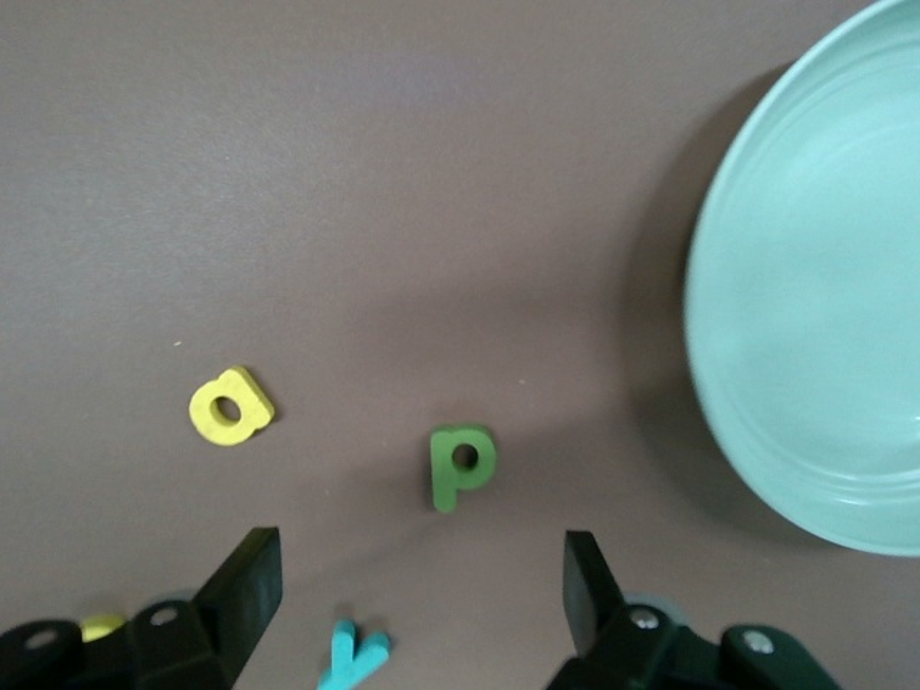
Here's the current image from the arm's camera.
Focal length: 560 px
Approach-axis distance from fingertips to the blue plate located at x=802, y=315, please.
Around 0.050 metres to go.
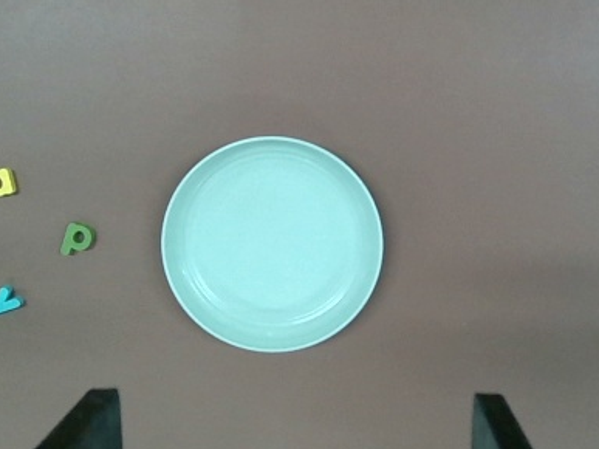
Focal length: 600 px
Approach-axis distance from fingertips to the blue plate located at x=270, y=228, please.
Around 0.393 metres to go.
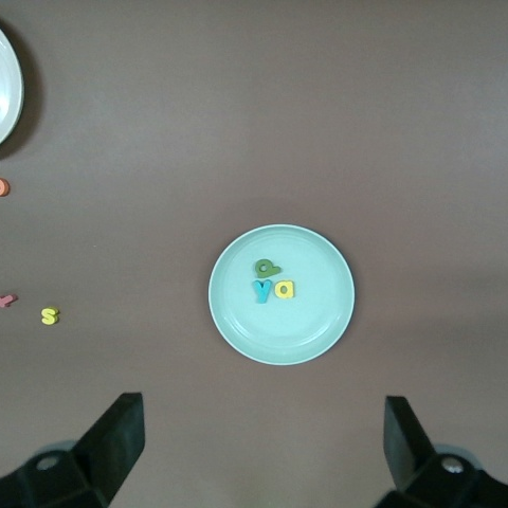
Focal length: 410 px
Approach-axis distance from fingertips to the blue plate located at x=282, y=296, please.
Around 0.410 metres to go.
